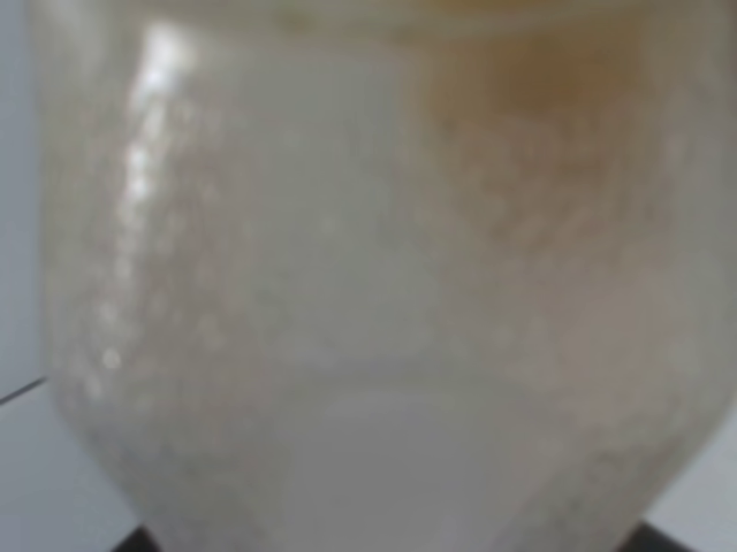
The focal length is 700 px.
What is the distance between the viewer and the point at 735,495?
340 mm

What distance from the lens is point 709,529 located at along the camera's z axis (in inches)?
13.77

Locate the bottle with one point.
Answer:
[369, 289]
